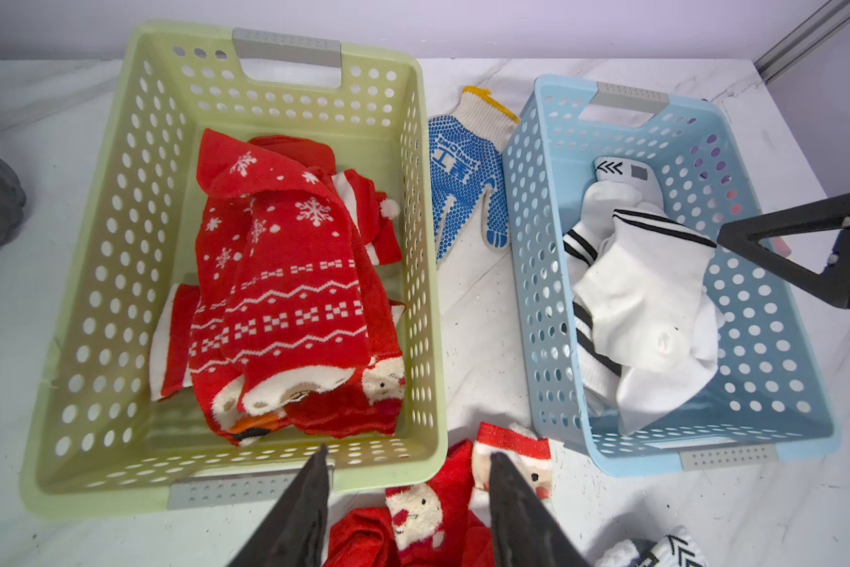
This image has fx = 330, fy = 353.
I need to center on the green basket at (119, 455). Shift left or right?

Left.

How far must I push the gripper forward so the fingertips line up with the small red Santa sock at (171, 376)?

4.3in.

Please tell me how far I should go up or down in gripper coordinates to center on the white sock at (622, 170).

1.2in up.

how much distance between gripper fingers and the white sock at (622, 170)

15.4in.

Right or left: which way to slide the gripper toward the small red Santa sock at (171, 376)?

Left.

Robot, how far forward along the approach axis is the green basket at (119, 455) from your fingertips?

3.0in.

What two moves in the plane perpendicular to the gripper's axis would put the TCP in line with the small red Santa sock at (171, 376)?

6.4in left, 2.4in down.

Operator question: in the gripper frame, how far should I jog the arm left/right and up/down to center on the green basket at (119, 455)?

7.3in left, 3.7in down.

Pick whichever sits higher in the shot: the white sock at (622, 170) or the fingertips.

The white sock at (622, 170).

